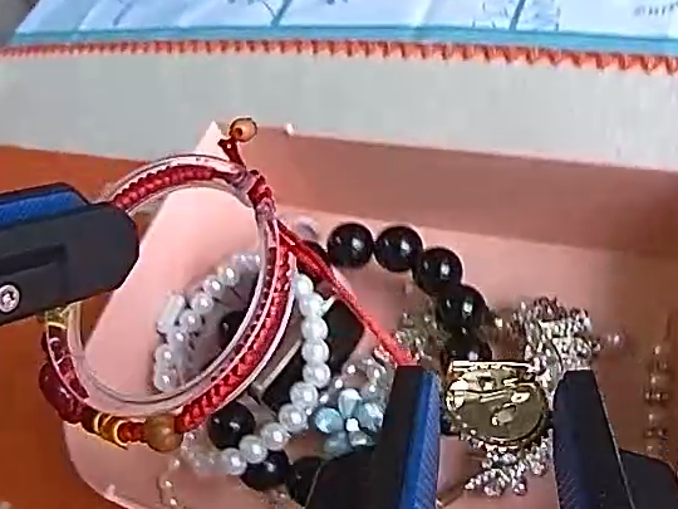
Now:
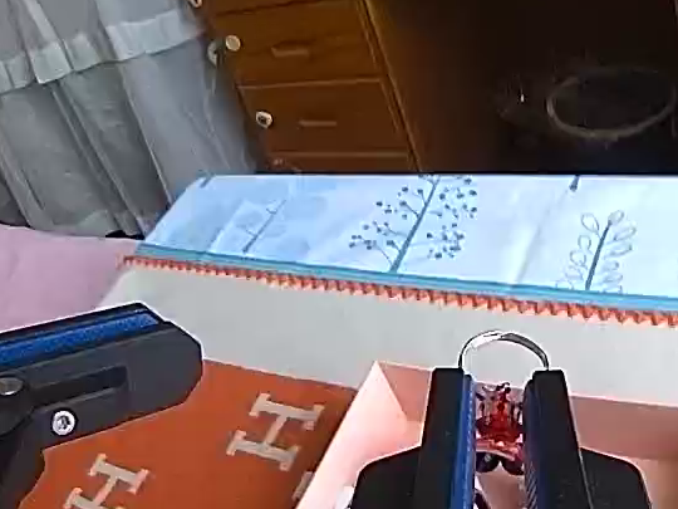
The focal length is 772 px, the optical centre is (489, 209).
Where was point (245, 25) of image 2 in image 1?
out of view
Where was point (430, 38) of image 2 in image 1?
out of view
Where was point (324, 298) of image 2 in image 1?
[192, 63]
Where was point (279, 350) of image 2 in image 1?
[135, 129]
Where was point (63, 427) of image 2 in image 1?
moved
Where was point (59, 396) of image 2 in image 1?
moved
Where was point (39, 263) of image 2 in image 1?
out of view
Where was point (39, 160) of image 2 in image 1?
out of view
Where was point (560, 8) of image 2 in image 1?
out of view
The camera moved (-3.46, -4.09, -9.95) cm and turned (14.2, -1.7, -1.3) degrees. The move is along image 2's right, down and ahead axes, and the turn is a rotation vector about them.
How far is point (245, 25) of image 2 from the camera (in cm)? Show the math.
In image 1: out of view, so can't triangulate
Estimated depth ~ 129.4 cm
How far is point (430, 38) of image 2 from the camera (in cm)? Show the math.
In image 1: out of view, so can't triangulate
Estimated depth ~ 134.9 cm
